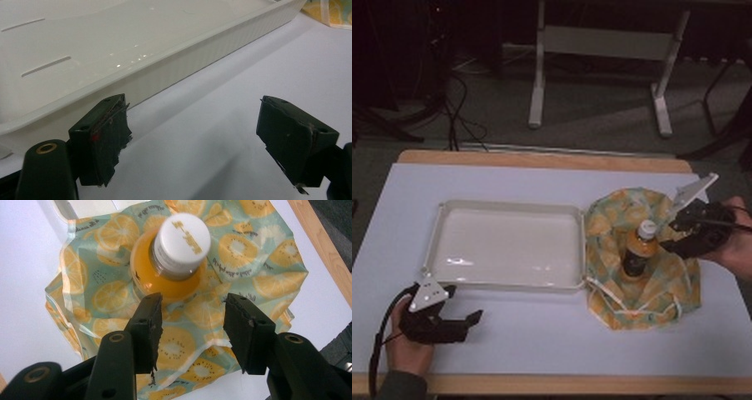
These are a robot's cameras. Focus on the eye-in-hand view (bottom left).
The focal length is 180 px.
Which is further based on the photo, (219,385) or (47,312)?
(219,385)

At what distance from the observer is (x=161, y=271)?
4.74 inches

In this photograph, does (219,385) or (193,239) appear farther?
(219,385)

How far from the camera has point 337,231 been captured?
3.859 ft

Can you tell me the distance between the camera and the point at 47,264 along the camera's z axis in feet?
0.767

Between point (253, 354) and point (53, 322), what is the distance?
0.786 ft

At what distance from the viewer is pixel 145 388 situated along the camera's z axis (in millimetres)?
196

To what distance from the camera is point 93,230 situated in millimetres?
187

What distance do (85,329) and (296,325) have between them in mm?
320

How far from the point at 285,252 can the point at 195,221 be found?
0.492 ft

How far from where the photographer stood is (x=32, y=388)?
0.160ft

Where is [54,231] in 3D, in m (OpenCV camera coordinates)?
(-0.163, -0.092, 0.240)

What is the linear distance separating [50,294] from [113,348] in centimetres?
16.6

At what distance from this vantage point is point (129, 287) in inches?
9.60

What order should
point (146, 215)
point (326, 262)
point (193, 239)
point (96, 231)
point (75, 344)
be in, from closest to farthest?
point (193, 239), point (96, 231), point (146, 215), point (75, 344), point (326, 262)

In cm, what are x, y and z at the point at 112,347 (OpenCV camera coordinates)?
(-2.3, 1.7, 6.4)

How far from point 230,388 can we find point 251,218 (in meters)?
0.236

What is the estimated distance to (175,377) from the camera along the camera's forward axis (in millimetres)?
188

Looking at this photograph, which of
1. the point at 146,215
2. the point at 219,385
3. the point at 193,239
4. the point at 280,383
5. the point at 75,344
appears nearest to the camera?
the point at 280,383

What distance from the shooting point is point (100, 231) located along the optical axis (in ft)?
0.553

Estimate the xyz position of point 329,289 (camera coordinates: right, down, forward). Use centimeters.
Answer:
(27.5, -1.8, 32.1)

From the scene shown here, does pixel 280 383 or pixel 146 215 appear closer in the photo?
pixel 280 383

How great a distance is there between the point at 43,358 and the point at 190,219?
237 millimetres
